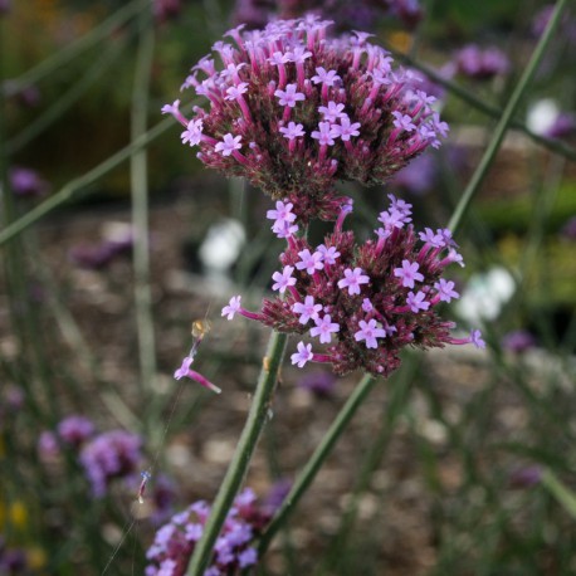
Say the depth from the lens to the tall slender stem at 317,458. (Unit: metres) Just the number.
0.328
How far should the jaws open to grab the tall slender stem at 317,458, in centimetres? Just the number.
0.3
